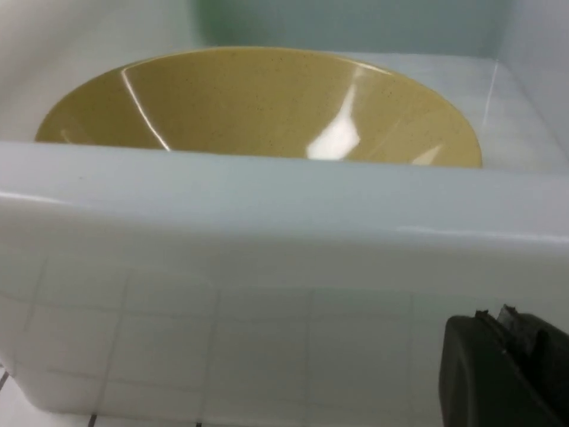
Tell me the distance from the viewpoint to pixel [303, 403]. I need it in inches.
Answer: 8.3 inches
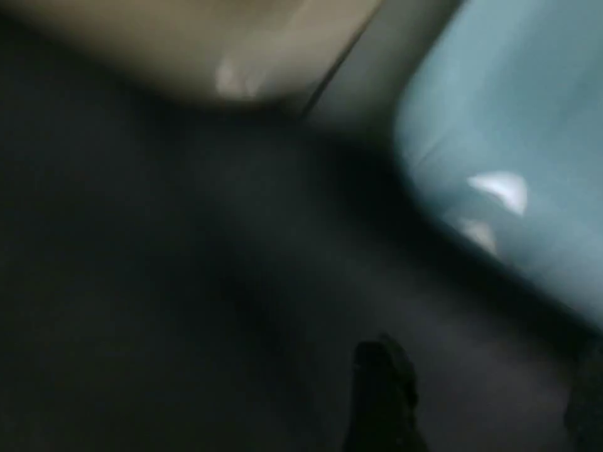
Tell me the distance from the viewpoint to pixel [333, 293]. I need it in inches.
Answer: 8.5 inches
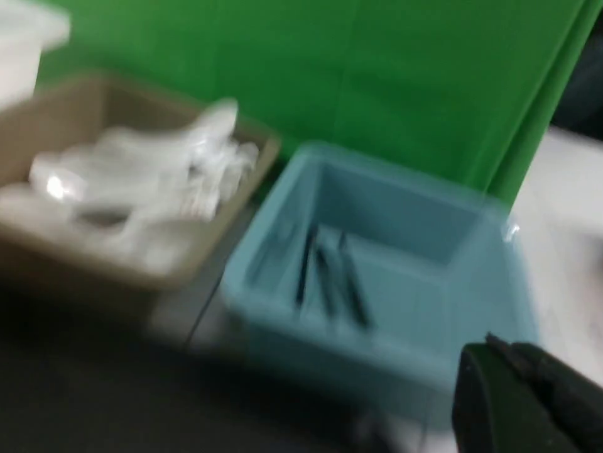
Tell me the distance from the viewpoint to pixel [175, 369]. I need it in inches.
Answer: 16.5 inches
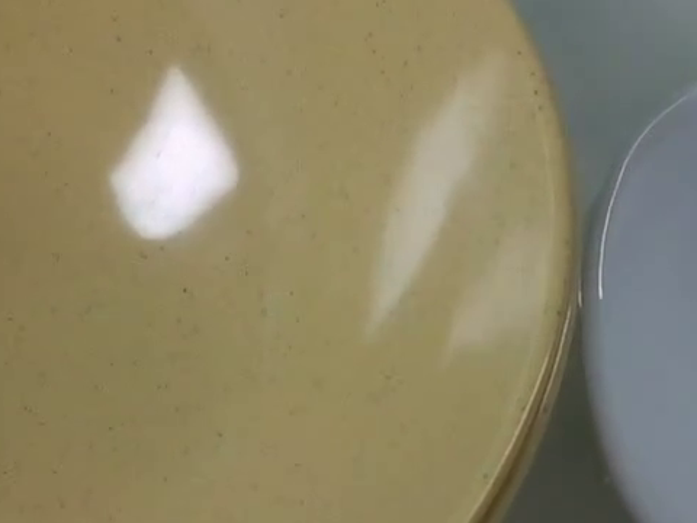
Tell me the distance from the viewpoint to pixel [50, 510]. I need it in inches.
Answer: 11.5 inches
